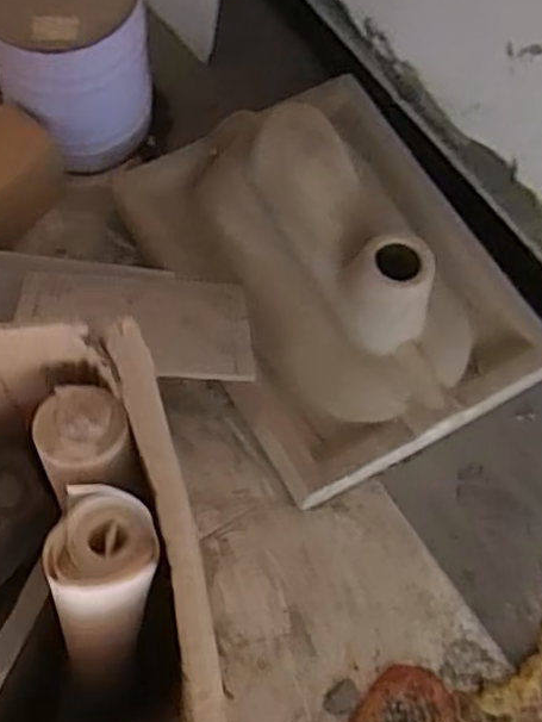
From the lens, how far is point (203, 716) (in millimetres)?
445

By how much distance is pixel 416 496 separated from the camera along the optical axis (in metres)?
1.062

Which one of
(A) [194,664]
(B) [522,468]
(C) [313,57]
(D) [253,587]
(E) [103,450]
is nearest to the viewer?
(A) [194,664]

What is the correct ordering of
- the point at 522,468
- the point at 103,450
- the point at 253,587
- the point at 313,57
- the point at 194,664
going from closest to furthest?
1. the point at 194,664
2. the point at 103,450
3. the point at 253,587
4. the point at 522,468
5. the point at 313,57

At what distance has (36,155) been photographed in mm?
1185

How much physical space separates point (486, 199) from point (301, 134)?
304 mm

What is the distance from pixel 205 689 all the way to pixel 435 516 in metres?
0.655

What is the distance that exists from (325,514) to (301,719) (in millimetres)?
259

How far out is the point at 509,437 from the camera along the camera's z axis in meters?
1.105

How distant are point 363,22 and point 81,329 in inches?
35.70

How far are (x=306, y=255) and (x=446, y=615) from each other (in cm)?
49.5

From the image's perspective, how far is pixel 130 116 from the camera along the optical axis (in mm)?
1161

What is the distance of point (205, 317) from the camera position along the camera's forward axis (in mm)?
998

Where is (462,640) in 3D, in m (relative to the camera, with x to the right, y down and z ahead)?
(0.242, 0.355, 0.984)

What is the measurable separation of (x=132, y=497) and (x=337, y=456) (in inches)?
22.01

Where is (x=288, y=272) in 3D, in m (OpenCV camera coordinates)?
(0.022, -0.114, 1.026)

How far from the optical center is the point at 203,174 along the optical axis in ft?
3.637

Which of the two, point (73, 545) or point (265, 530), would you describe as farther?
point (265, 530)

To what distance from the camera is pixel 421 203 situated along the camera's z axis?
46.46 inches

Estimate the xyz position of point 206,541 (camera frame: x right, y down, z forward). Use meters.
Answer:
(-0.085, 0.240, 1.010)

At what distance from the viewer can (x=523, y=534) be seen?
104.8 cm

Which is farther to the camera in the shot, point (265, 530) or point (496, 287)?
point (496, 287)

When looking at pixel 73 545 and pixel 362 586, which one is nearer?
pixel 73 545
